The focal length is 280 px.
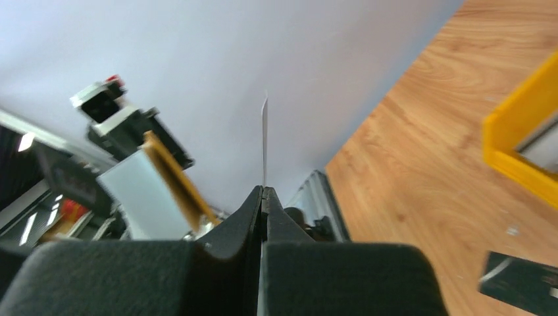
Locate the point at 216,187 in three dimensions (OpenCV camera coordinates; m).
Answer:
(-0.191, 0.100, 0.899)

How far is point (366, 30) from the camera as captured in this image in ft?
2.314

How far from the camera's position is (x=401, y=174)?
1.823 ft

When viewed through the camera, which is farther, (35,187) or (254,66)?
(35,187)

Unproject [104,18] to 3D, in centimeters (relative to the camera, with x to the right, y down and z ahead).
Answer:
(-40.9, -32.9, 66.6)

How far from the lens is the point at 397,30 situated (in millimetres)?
707

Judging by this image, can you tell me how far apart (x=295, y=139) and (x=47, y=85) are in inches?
26.55

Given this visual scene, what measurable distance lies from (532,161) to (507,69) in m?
0.205

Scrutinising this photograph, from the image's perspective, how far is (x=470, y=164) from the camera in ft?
1.430

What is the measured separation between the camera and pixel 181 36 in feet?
2.273

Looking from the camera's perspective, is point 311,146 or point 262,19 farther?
point 311,146

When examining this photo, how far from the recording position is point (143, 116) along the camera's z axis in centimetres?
37.9

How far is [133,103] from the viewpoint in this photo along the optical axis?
0.761 m

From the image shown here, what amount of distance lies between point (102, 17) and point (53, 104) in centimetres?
27.9

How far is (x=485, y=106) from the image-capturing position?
46.2 cm

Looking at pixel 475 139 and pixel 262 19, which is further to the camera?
pixel 262 19

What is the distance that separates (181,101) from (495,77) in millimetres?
693
